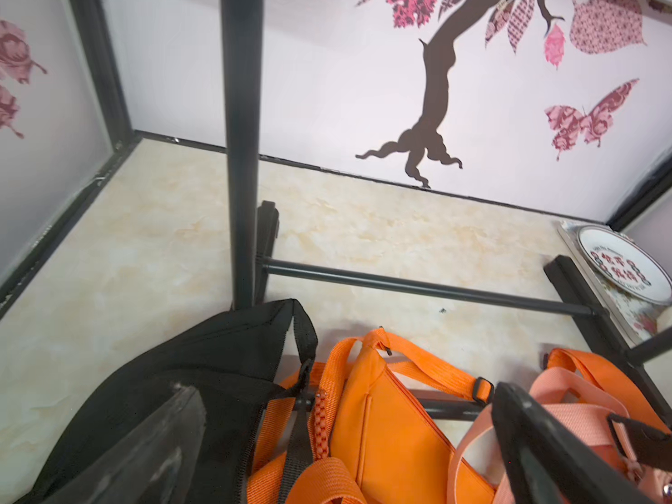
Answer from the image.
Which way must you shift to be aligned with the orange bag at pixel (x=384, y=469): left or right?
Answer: right
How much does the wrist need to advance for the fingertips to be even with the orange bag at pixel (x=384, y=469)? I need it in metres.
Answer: 0.093 m
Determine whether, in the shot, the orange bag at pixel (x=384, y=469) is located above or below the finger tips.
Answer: below
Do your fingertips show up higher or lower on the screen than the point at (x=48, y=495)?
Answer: higher
